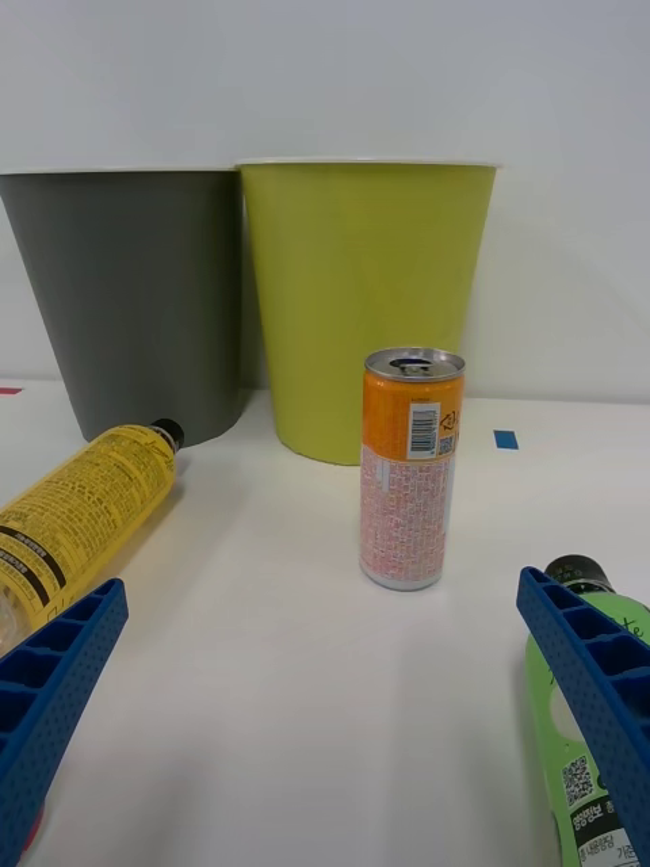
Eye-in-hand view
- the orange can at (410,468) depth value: 272 mm
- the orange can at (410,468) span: 139 mm
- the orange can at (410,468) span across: 49 mm
